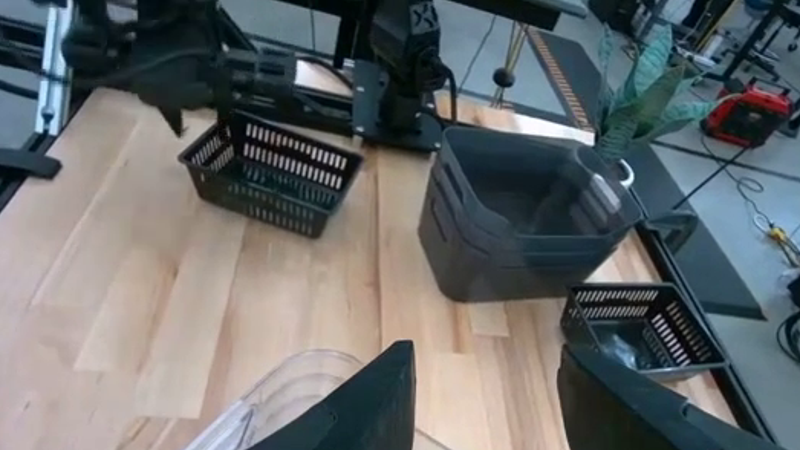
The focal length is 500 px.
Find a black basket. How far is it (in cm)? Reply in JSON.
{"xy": [271, 173], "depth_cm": 57.4}
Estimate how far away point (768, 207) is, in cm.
307.4
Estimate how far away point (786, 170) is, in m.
3.624
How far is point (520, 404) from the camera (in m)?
0.465
